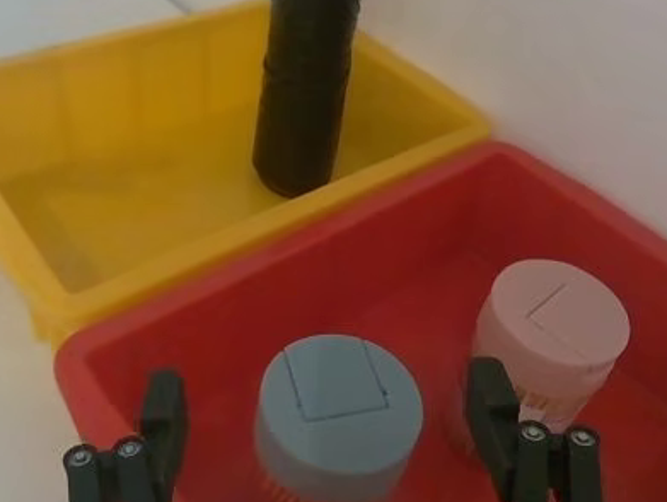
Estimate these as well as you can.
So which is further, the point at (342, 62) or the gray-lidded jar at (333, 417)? point at (342, 62)
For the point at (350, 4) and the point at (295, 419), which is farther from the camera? point at (350, 4)
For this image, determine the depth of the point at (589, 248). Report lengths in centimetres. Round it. 31
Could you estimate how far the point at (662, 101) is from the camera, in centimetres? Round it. 29
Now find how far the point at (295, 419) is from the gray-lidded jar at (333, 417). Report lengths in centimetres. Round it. 1
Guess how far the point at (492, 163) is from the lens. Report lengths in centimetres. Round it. 34
